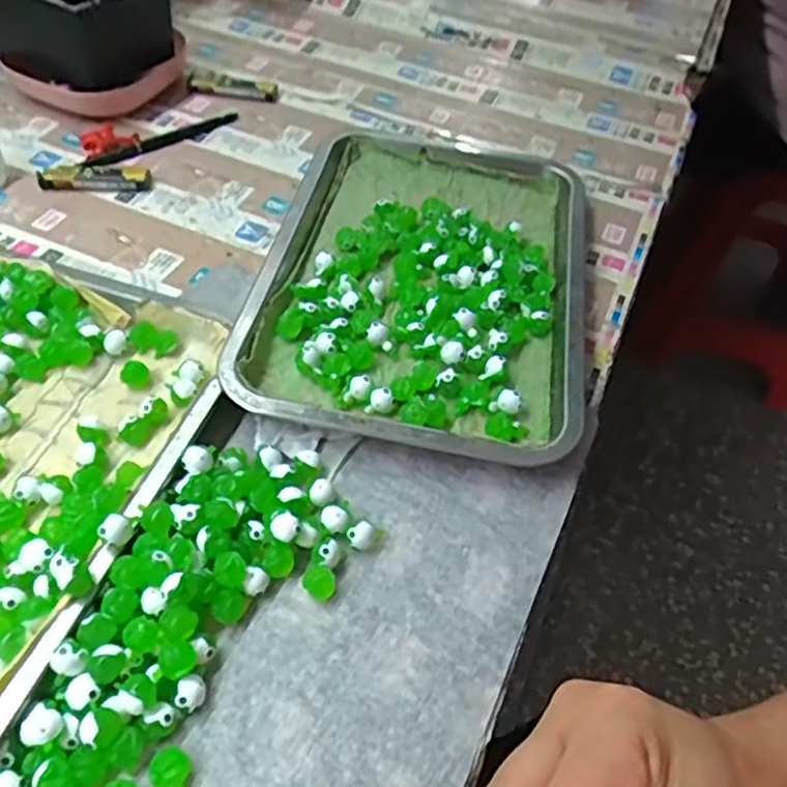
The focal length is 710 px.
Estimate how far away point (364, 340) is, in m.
0.480
